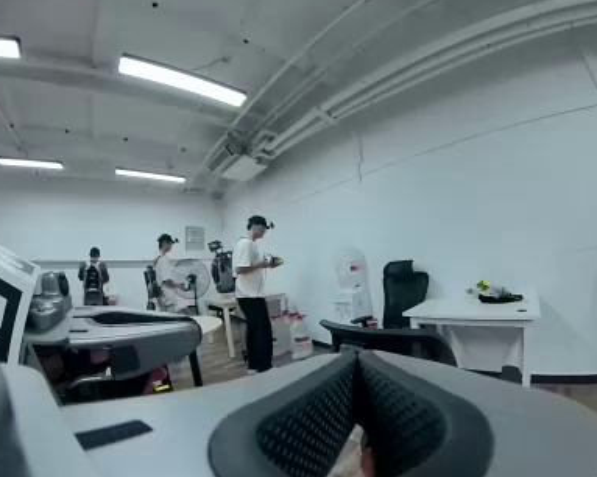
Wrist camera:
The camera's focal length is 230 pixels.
distance from camera to the desk at pixel <487, 309>: 136 cm
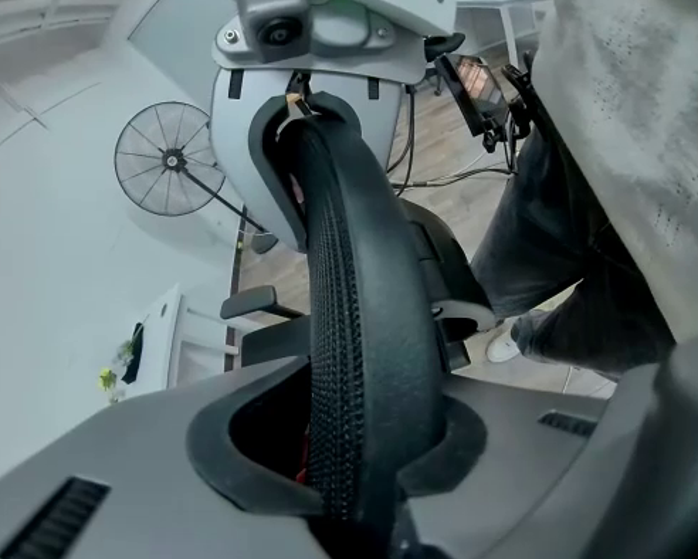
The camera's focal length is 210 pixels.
distance from camera to point <223, 229>: 214 cm
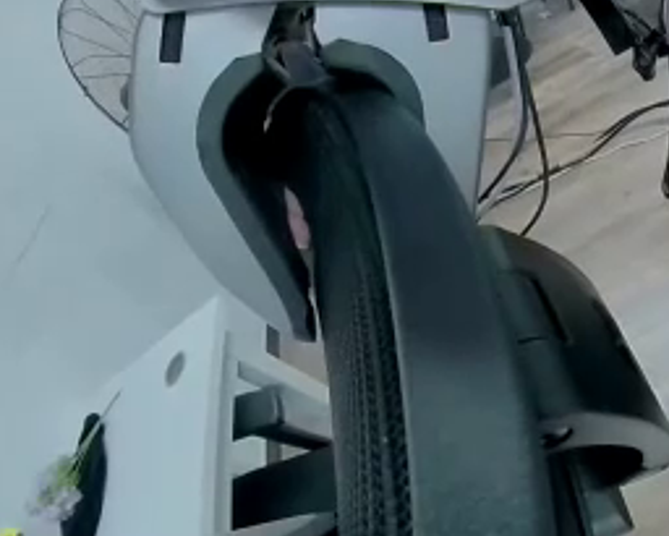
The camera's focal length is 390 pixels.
distance from camera to point <53, 309>: 117 cm
